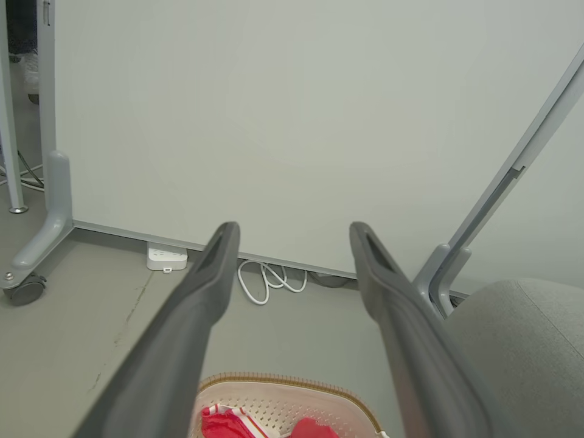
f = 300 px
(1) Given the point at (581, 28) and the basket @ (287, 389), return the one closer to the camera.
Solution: the basket @ (287, 389)
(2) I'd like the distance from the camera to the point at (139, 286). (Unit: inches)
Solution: 27.6 in
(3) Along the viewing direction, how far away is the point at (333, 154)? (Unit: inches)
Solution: 25.5 in
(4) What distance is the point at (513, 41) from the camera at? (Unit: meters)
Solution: 0.538 m
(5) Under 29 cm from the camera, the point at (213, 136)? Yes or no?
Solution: no
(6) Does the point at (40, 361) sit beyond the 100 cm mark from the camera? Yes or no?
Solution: no
